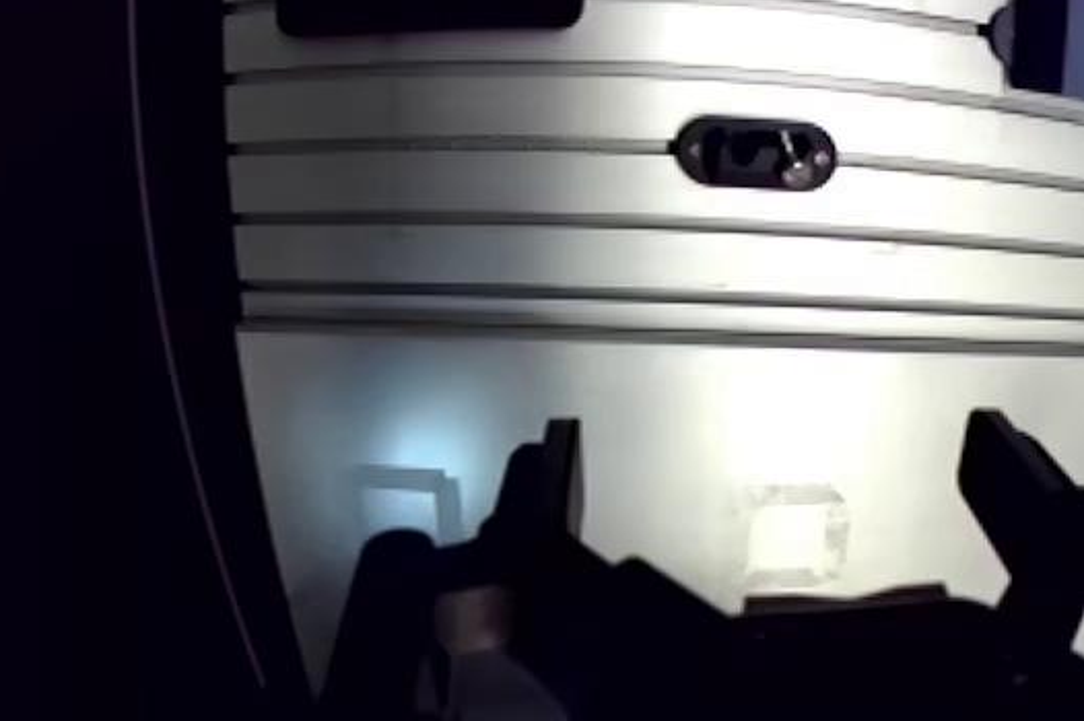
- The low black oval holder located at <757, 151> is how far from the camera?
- 19.0 inches
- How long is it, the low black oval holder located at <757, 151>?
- 4.3 inches
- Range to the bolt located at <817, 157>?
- 19.3 inches
